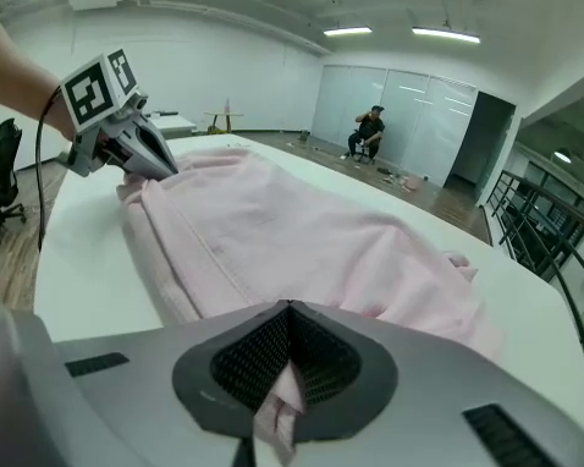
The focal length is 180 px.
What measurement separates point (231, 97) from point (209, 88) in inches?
22.82

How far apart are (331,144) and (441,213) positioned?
11.640 feet

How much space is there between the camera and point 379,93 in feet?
12.149

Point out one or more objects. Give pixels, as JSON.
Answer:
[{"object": "railing", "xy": [579, 263]}, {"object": "garment", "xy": [297, 226]}]

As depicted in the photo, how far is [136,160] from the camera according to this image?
0.170 meters

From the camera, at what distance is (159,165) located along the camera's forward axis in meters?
0.205

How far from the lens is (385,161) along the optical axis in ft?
14.213

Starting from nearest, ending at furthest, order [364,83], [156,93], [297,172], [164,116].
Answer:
[297,172]
[164,116]
[156,93]
[364,83]

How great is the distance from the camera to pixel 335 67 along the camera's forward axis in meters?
4.112

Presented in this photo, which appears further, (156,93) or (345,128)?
(345,128)

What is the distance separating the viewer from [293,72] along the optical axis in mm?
4082

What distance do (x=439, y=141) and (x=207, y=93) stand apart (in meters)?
5.479

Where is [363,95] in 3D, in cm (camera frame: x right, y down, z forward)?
(197.7, -368.5, 399.4)

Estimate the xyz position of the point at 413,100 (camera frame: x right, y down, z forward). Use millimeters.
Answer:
(2947, -3086, 3246)

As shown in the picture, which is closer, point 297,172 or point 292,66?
point 297,172

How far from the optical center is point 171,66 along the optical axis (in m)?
2.429

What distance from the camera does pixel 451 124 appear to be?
9.547ft

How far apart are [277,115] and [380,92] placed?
9.520 feet
